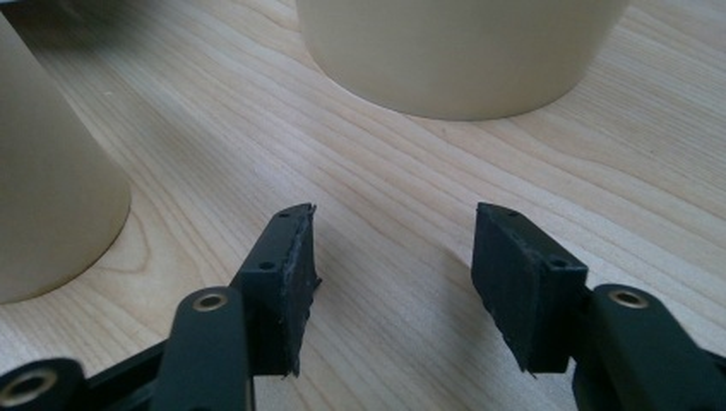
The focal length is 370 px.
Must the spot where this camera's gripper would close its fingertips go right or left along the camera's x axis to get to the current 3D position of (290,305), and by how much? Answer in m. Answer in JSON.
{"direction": "left", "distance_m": 0.022}

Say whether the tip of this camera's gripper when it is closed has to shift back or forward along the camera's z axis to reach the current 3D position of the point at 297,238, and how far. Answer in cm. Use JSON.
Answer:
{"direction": "back", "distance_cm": 3.5}

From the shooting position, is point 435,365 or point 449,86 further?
point 449,86

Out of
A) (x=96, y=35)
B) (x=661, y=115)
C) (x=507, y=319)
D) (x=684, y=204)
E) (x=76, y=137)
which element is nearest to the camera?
(x=507, y=319)

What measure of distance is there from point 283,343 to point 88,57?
16.9cm

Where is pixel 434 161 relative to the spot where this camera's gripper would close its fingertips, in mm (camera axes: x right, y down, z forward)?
(17, -24, 19)

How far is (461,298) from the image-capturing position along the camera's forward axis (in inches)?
4.17

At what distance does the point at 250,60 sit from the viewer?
0.527 ft

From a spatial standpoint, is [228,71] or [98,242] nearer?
[98,242]

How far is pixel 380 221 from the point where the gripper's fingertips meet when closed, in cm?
0.8

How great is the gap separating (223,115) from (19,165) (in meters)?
0.071

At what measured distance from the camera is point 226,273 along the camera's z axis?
0.110m

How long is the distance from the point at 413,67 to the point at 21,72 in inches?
4.09

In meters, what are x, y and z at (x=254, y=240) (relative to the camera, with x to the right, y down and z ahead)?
(-0.033, 0.011, 0.115)

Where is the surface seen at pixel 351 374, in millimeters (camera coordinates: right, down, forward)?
(-2, 43, 95)

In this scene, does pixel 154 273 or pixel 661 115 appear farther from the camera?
pixel 661 115

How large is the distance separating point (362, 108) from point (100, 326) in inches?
4.34

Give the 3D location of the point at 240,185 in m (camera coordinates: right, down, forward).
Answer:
(-0.041, -0.007, 0.126)

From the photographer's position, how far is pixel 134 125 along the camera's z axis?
14.1cm

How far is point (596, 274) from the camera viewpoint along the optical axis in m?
0.109

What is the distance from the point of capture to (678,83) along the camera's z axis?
154 mm

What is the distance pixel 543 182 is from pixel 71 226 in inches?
5.67

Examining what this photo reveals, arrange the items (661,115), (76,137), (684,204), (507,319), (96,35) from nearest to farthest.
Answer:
(507,319) → (76,137) → (684,204) → (661,115) → (96,35)

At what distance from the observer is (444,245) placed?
0.115 meters

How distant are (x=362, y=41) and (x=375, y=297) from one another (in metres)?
0.086

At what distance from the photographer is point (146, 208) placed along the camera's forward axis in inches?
4.78

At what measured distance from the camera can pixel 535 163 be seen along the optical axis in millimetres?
131
